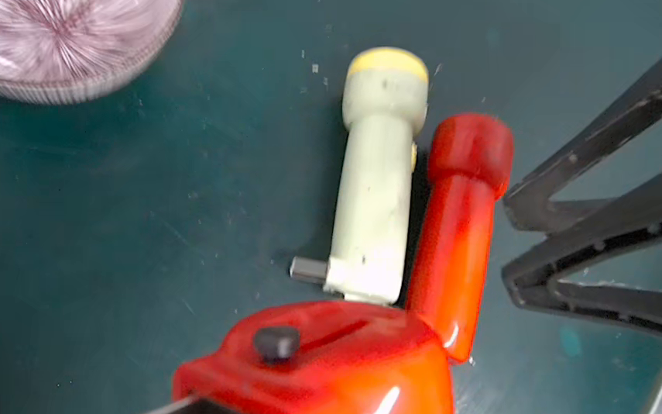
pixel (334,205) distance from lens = 28 centimetres.
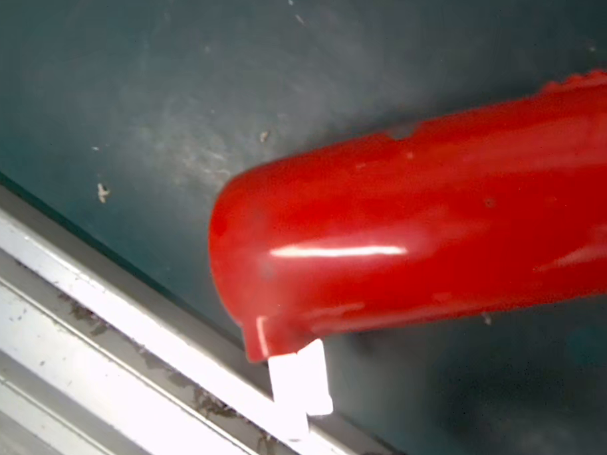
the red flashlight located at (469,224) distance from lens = 7 centimetres.
